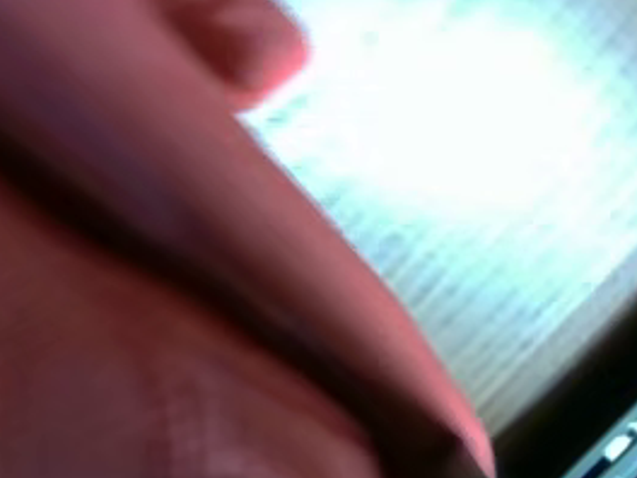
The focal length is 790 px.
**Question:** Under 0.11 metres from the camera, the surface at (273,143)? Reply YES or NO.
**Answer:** NO.

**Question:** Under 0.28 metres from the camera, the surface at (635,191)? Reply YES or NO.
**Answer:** YES.

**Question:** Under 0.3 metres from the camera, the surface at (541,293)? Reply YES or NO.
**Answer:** YES.

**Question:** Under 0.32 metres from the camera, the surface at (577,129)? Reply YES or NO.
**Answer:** YES.

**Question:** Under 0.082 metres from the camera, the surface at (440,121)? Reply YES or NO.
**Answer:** NO.

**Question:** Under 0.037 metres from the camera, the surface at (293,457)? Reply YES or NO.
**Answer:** NO.

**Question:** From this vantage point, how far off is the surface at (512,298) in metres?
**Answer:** 0.211 metres.

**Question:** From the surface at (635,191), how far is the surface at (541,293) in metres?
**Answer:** 0.037 metres.

